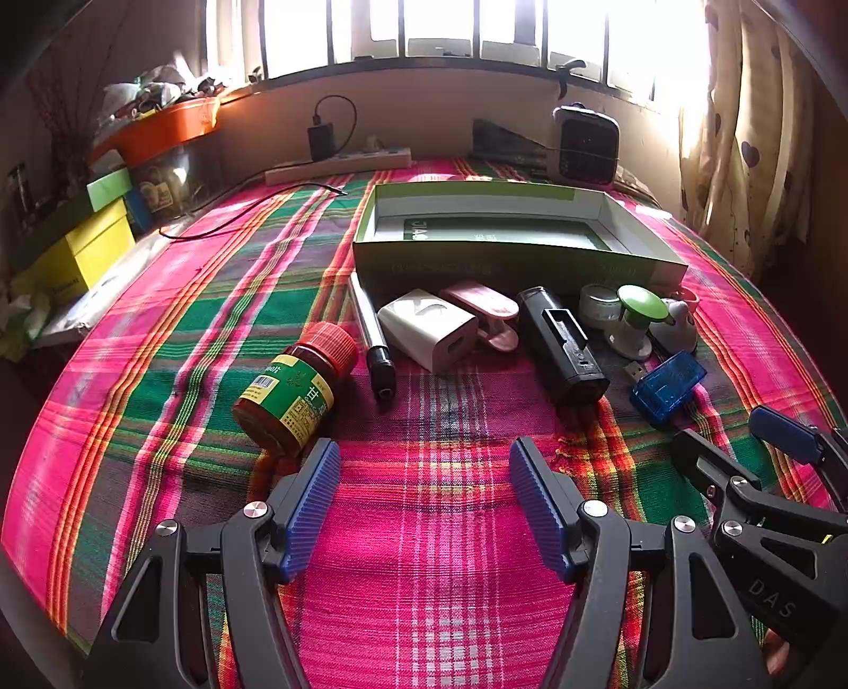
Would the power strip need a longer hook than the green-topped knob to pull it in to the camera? Yes
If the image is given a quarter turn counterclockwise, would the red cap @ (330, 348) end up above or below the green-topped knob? Below
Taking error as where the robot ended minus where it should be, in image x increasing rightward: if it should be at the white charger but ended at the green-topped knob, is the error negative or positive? Positive
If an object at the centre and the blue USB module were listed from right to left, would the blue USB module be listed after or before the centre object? Before
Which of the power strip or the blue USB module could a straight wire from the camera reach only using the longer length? The power strip
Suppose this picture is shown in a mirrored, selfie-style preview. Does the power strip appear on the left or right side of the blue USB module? Right
